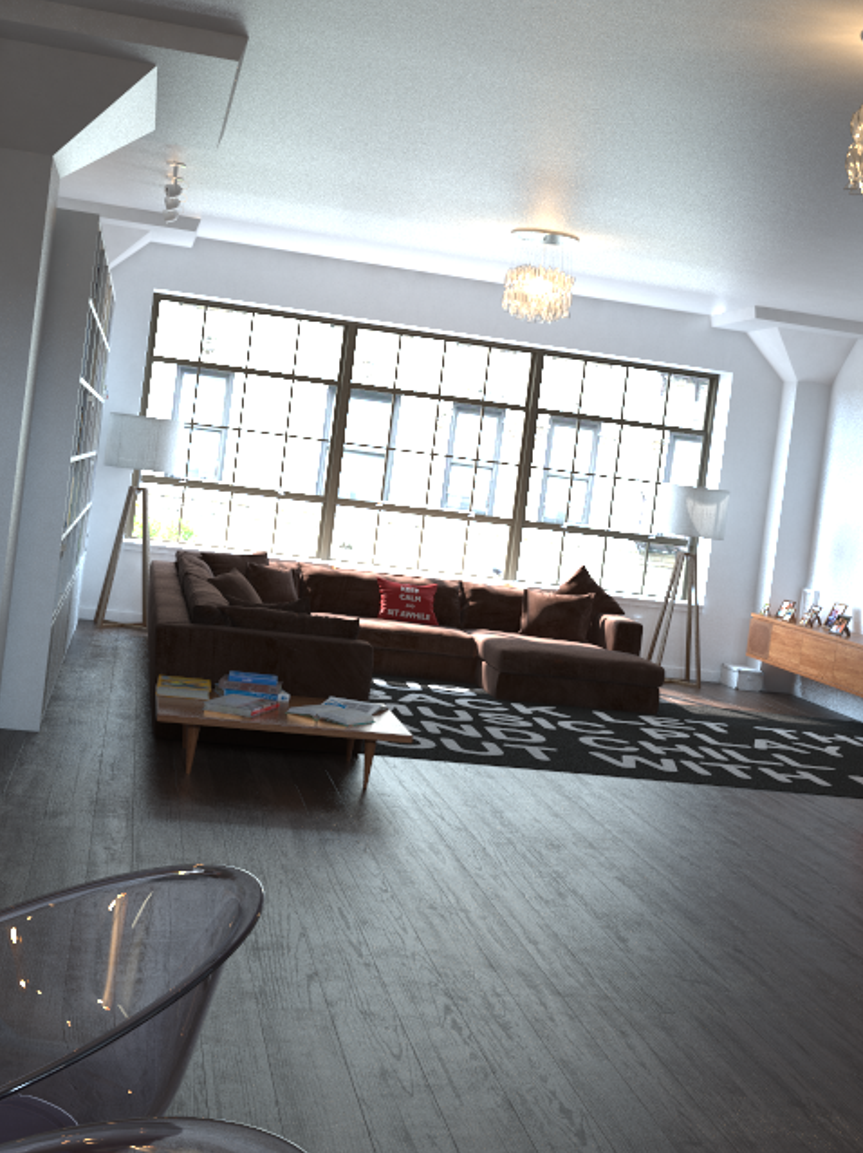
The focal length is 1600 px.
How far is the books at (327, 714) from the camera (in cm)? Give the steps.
Edges: (291, 706), (372, 722)
Actual size ≈ 37.1 cm
Apparent size = √((372 - 291)² + (722 - 706)²) = 83 px
Depth = focal length × actual size / apparent size = 1600 × 37.1 / 83 = 715.2 cm
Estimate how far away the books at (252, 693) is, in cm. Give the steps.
Edges: (216, 687), (288, 696)
Actual size ≈ 34.2 cm
Apparent size = √((288 - 216)² + (696 - 687)²) = 73 px
Depth = focal length × actual size / apparent size = 1600 × 34.2 / 73 = 749.6 cm
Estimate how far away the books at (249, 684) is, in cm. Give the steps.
Edges: (218, 682), (280, 686)
Actual size ≈ 29.1 cm
Apparent size = √((280 - 218)² + (686 - 682)²) = 62 px
Depth = focal length × actual size / apparent size = 1600 × 29.1 / 62 = 751.0 cm
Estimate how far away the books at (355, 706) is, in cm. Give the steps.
Edges: (322, 701), (384, 711)
Actual size ≈ 30.0 cm
Apparent size = √((384 - 322)² + (711 - 701)²) = 63 px
Depth = focal length × actual size / apparent size = 1600 × 30.0 / 63 = 761.9 cm
